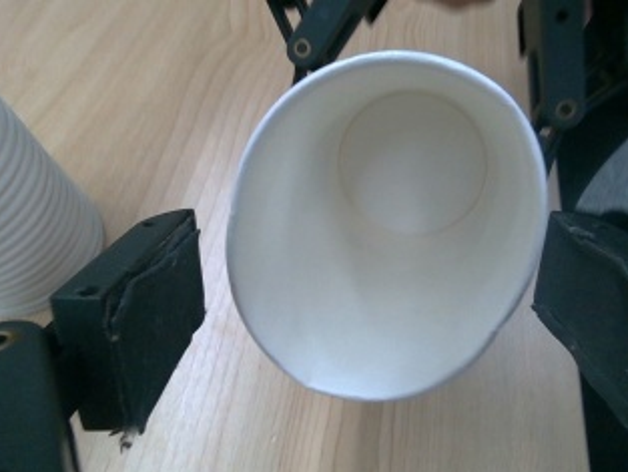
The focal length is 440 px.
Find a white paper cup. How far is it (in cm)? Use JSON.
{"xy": [388, 209], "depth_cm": 13.3}
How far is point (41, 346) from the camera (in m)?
0.065
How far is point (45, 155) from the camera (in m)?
0.185
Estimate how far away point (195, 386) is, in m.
0.193
